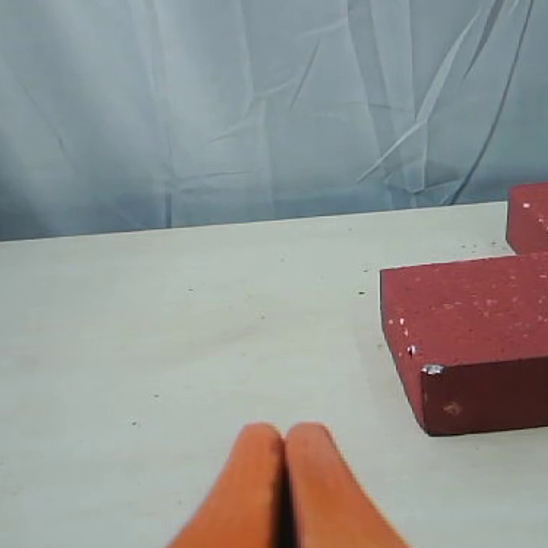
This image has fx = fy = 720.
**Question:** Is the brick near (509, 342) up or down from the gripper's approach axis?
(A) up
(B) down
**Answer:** B

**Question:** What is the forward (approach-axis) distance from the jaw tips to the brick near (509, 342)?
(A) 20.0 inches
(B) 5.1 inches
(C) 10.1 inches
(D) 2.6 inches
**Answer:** C

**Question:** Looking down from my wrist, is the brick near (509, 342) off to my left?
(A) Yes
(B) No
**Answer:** B

